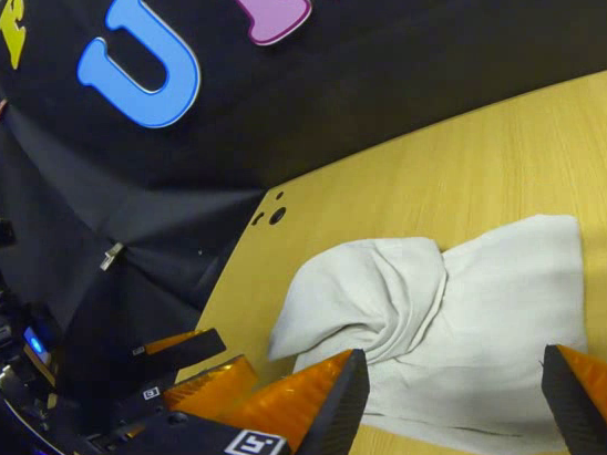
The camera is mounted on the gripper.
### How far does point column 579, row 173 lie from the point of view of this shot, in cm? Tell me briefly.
The depth of point column 579, row 173 is 32.1 cm.

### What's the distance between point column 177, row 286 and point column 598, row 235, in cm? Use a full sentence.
The Euclidean distance from point column 177, row 286 to point column 598, row 235 measures 95.7 cm.

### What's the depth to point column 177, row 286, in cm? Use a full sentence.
Point column 177, row 286 lies at roughly 94.3 cm from the camera.

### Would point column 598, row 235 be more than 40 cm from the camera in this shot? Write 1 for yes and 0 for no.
0

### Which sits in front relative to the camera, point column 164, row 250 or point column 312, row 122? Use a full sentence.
Depth-wise, of point column 164, row 250 and point column 312, row 122, the nearer is point column 312, row 122.

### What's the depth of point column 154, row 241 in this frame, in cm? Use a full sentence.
The z-distance from the camera to point column 154, row 241 is 87.7 cm.

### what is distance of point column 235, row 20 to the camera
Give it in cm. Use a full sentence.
Seen from the camera, point column 235, row 20 lies at a depth of 46.7 cm.

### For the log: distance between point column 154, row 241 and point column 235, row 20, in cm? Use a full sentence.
The Euclidean distance from point column 154, row 241 to point column 235, row 20 measures 62.4 cm.

